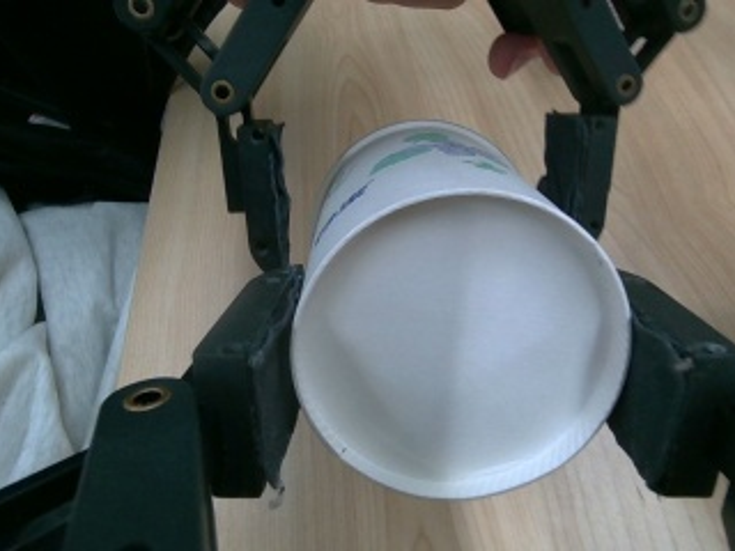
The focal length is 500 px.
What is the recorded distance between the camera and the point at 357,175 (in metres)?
0.094

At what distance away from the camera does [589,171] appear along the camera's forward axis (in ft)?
0.404

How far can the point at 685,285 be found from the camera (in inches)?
8.40

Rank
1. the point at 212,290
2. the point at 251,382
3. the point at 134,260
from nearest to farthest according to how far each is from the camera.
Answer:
the point at 251,382, the point at 212,290, the point at 134,260

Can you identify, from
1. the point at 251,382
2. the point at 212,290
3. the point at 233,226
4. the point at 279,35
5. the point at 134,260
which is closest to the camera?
the point at 251,382

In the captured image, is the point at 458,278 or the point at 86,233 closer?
the point at 458,278

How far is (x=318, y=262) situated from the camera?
7.5 cm

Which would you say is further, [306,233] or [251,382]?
[306,233]

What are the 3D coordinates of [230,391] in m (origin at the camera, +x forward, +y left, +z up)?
(0.071, 0.019, -0.016)

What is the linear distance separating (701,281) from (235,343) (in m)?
0.220

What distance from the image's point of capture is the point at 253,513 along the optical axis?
7.70 inches

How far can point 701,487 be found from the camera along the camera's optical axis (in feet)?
0.235

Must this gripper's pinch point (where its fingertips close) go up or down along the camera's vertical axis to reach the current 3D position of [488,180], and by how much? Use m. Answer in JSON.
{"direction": "up", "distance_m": 0.023}

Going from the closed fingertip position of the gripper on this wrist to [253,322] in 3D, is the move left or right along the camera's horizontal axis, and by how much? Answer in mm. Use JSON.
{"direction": "left", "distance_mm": 34}

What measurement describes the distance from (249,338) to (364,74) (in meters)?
0.299

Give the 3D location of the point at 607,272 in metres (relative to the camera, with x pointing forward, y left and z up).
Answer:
(0.074, -0.037, 0.001)

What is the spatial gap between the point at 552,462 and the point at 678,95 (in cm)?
28.4

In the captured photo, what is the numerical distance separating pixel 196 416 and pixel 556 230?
5.7 cm

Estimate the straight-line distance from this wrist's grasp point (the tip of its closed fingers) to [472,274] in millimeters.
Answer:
38

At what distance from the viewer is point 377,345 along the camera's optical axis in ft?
0.259

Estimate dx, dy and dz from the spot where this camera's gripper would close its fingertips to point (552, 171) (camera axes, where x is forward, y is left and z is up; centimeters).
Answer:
(2.7, -3.6, 3.8)

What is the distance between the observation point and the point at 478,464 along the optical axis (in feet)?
0.276

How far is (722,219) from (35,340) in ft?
1.106

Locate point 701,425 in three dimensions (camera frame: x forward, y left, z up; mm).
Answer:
(68, -48, -22)

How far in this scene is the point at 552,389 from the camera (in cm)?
8.0

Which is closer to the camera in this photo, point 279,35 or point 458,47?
point 279,35

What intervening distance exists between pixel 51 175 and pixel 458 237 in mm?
305
